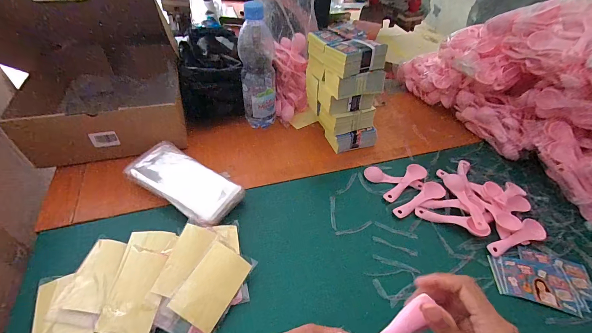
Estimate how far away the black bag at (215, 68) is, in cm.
64.6
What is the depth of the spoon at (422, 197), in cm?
50.8
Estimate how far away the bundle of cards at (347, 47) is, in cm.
52.5
